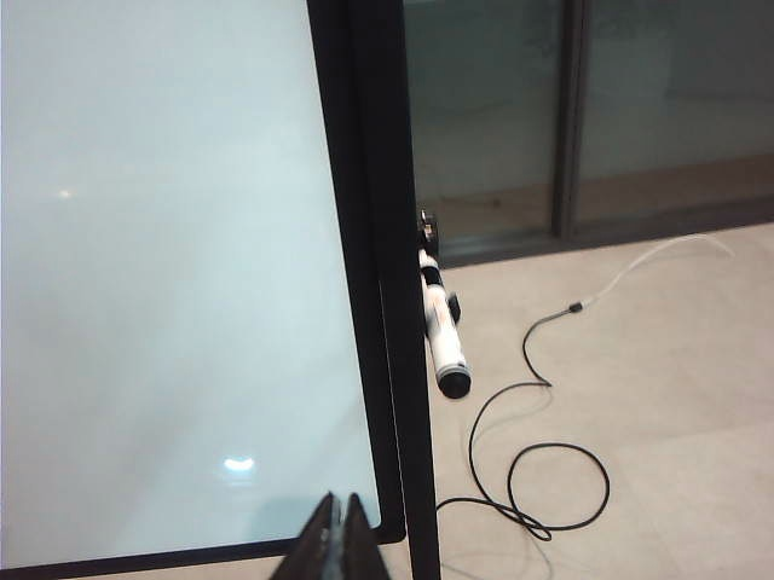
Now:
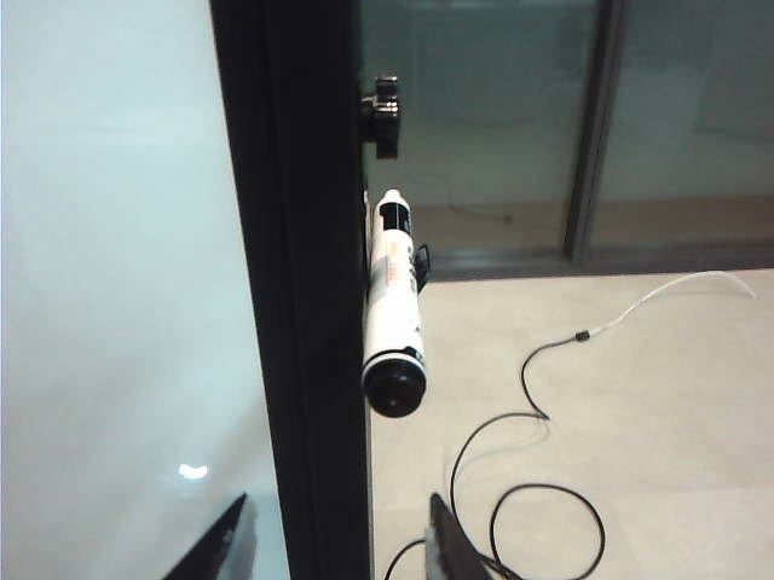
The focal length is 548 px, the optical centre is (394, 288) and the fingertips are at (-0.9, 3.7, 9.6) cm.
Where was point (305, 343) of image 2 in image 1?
[391, 364]
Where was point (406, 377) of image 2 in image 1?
[462, 378]
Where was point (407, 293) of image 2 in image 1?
[452, 329]
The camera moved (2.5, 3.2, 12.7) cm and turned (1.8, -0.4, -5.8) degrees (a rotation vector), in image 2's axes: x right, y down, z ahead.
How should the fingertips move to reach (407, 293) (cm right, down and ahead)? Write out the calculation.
Match in image 1: (452, 329)
Lens distortion: small
With the camera's turn undone = (452, 329) rotated by (-1.8, 0.4, 5.8) degrees = (451, 352)
Parallax in y = 352 - 293 = 59 px
Pixels from centre = 352 - 288 = 64 px
Depth = (focal length * move down - pixels from centre * move ahead) / parallax = (548 * 3.2 - 64 * 12.7) / 59 = (1753.6 - 812.8) / 59 = 940.8 / 59 = 15.9 cm
Right of the camera = (x - centre x) * depth / focal length = (407 - 394) * 15.9 / 548 = 0.4 cm
Down from the camera = (y - centre y) * depth / focal length = (293 - 288) * 15.9 / 548 = 0.1 cm
From the fingertips = (right, down, depth) - fingertips = (0.4, 0.1, 15.9) - (-0.9, 3.7, 9.6) = (1.3, -3.6, 6.3) cm
Is that point where the fingertips would close? no
